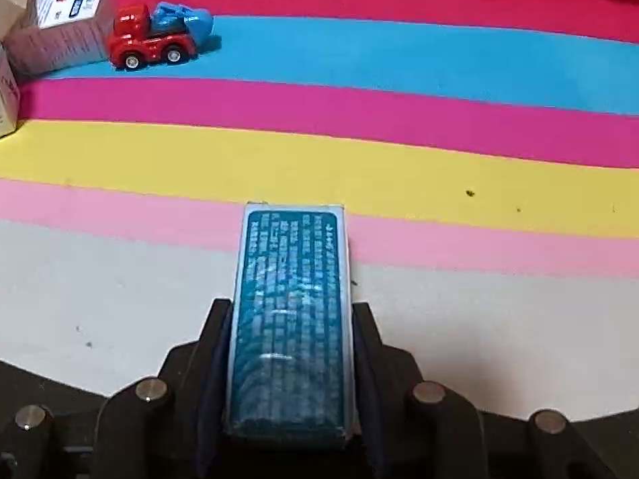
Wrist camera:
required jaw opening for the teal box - 3.1cm
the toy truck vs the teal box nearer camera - The teal box
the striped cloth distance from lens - 17.3cm
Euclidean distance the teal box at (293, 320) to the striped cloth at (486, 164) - 12.4cm
